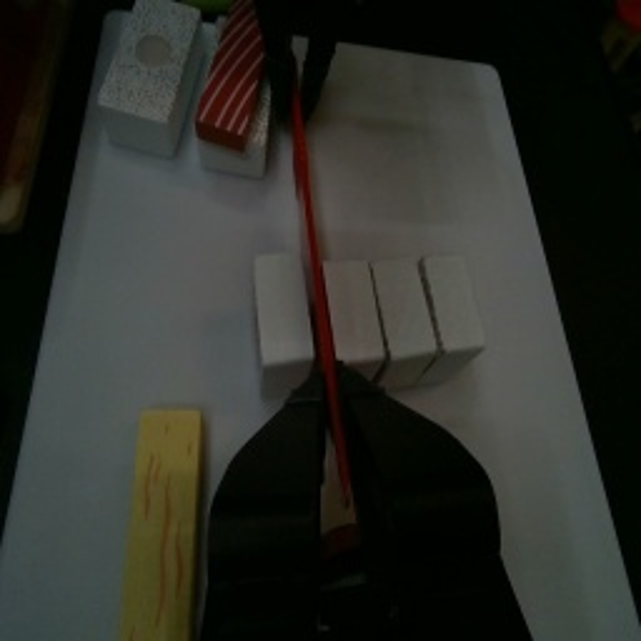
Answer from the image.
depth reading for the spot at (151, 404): 0.158 m
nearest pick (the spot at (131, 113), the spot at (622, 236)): The spot at (131, 113)
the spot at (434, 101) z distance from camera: 0.221 m
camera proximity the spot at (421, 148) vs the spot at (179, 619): The spot at (179, 619)
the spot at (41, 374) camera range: 0.154 m
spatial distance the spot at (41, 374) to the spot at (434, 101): 0.217 m
